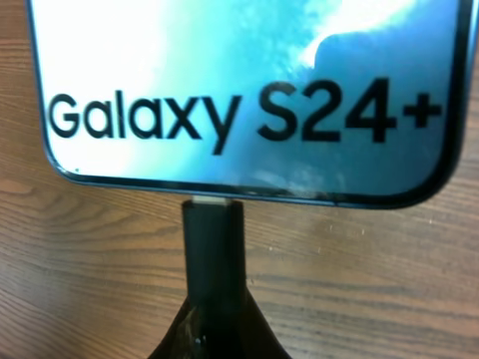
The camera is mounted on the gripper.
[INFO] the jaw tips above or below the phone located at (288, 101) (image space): below
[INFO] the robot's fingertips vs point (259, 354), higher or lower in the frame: higher
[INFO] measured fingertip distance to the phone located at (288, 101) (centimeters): 6.6
